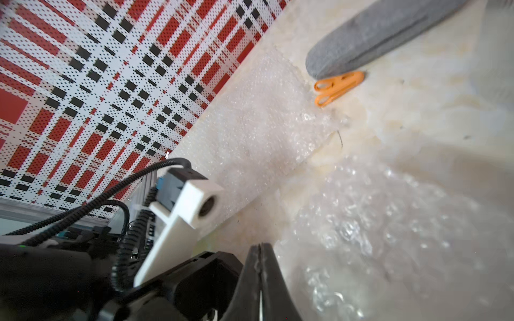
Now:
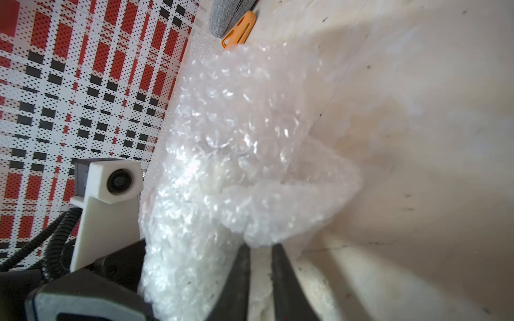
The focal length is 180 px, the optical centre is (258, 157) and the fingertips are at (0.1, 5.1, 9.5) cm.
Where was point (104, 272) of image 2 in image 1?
[173, 299]
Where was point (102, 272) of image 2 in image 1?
[171, 299]
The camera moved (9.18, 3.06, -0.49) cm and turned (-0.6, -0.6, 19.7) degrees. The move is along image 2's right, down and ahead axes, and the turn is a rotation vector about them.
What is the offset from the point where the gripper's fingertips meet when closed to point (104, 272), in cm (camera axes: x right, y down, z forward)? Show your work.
Match in image 1: (173, 299)
Lens distortion: small
Without the rotation = (173, 299) rotated by (0.6, 0.6, -19.7) degrees = (228, 315)
Shift in x = 228 - 104 = 124 px
Pixels from centre = 228 - 258 = -30 px
Depth = (focal length · move right - pixels from centre · move ahead) / shift = (180 · 9.18 - (-30) · (-0.49)) / 124 = (1652.4 - 14.7) / 124 = 1637.7 / 124 = 13.2 cm
Right of the camera ≈ -11.3 cm
Down from the camera ≈ 7.9 cm
Offset = (right, down, depth) - fingertips = (-11.3, 7.9, 13.2) - (0.1, 5.1, 9.5) = (-11.4, 2.8, 3.7) cm
Between the fingers? no
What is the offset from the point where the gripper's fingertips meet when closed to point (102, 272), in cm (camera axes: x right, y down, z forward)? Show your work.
Match in image 1: (171, 299)
Lens distortion: small
Without the rotation = (171, 299) rotated by (0.6, 0.6, -19.7) degrees = (226, 316)
Shift in x = 226 - 102 = 124 px
Pixels from centre = 226 - 258 = -32 px
Depth = (focal length · move right - pixels from centre · move ahead) / shift = (180 · 9.18 - (-32) · (-0.49)) / 124 = (1652.4 - 15.68) / 124 = 1636.72 / 124 = 13.2 cm
Right of the camera ≈ -11.5 cm
Down from the camera ≈ 7.9 cm
Offset = (right, down, depth) - fingertips = (-11.5, 7.9, 13.2) - (0.1, 5.1, 9.5) = (-11.6, 2.8, 3.7) cm
Between the fingers? no
